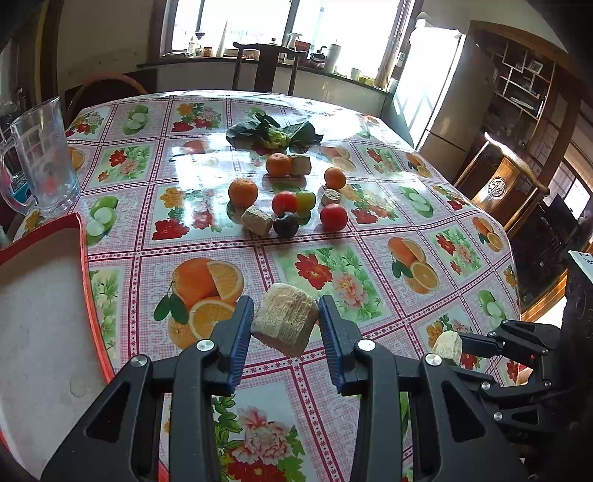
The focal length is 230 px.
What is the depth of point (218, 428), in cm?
11.4
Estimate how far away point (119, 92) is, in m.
0.996
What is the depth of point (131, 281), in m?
0.172
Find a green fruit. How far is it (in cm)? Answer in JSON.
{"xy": [306, 200], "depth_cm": 26.9}
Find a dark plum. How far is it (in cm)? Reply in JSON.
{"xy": [285, 223], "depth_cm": 23.5}
